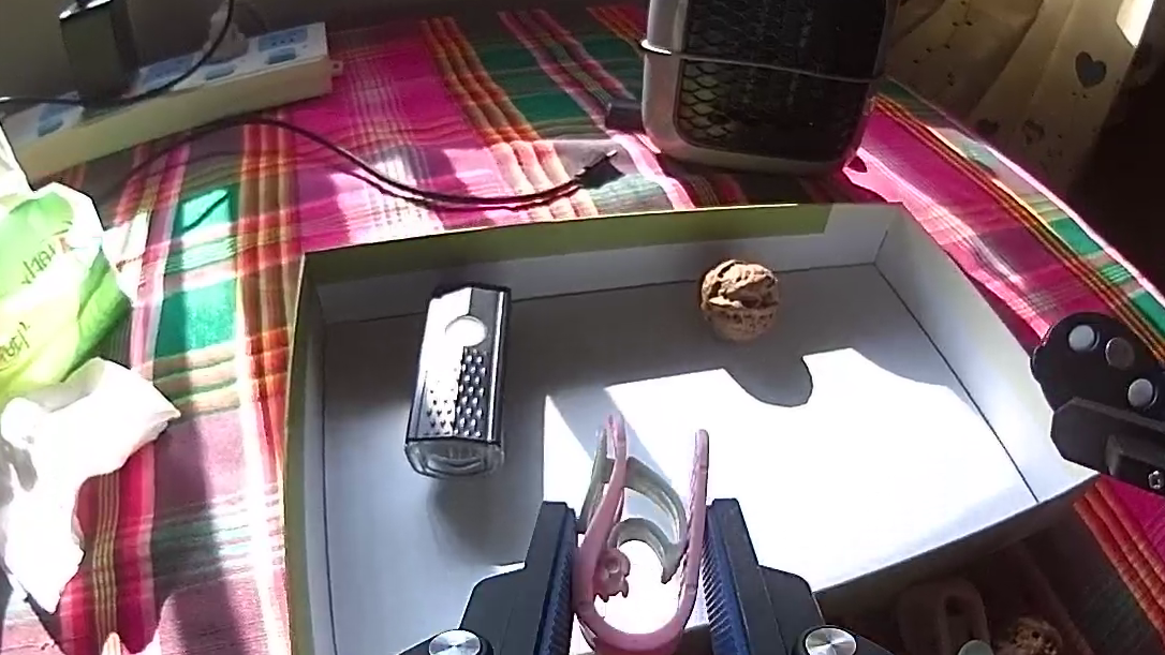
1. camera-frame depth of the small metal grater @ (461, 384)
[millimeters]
Around 185 mm.
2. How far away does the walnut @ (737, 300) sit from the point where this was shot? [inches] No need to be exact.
It's roughly 9 in from the lens.
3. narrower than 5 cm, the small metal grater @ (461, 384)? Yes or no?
yes
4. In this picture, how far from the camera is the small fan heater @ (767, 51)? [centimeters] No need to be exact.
Approximately 28 cm.
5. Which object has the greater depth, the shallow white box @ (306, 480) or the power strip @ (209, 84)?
The power strip.
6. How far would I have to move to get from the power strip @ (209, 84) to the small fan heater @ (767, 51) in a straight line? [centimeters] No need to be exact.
Estimated: 31 cm.
